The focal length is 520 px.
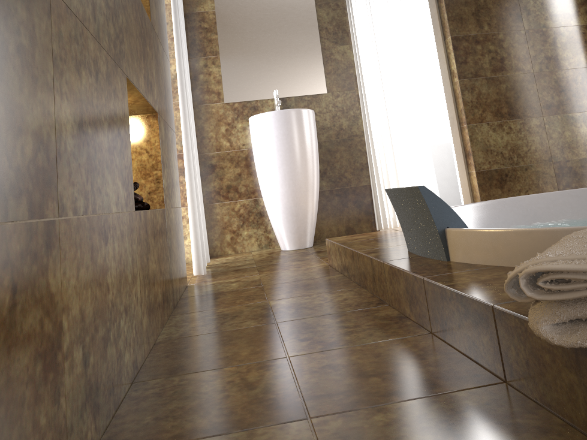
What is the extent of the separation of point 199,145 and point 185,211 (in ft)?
1.64

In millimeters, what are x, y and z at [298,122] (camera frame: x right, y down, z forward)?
(35, -626, 3338)

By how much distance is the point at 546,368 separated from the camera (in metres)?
0.81

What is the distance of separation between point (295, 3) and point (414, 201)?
274 cm

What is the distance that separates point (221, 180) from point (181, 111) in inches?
44.4

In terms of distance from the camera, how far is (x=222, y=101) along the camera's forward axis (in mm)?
3701

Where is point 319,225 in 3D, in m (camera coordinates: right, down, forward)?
(0.18, 0.03, 3.81)

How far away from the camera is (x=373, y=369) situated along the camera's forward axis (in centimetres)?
109

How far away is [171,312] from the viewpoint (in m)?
1.92

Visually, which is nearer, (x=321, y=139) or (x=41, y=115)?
(x=41, y=115)

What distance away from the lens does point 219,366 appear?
124 cm

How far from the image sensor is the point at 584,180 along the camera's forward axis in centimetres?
403

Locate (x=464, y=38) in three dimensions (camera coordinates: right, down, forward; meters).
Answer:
(1.36, -1.41, 3.89)

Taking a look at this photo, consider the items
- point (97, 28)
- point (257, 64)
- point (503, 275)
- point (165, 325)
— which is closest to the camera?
point (97, 28)

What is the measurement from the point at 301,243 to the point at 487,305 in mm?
2517

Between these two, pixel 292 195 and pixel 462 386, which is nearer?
pixel 462 386

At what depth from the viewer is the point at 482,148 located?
393 centimetres

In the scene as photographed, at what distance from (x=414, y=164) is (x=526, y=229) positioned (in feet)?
8.78

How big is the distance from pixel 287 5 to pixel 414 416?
3436 millimetres

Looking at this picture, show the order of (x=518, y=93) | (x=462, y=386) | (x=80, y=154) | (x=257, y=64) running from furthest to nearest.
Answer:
1. (x=518, y=93)
2. (x=257, y=64)
3. (x=462, y=386)
4. (x=80, y=154)

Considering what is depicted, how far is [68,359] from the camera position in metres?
0.79

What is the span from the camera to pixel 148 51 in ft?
5.85

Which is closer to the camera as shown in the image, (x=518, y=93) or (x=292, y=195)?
(x=292, y=195)
